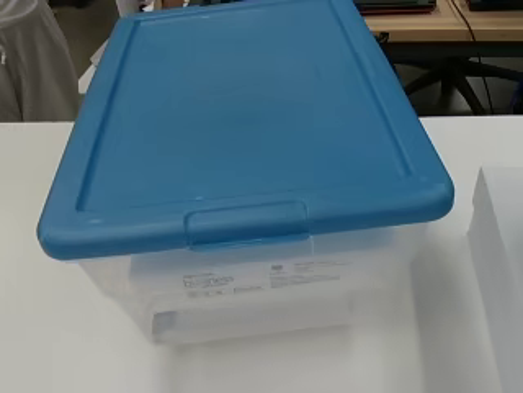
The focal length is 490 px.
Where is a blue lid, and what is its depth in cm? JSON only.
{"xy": [254, 121], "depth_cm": 42.8}
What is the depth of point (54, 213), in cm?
35.3
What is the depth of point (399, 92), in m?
0.43
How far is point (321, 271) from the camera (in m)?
0.41
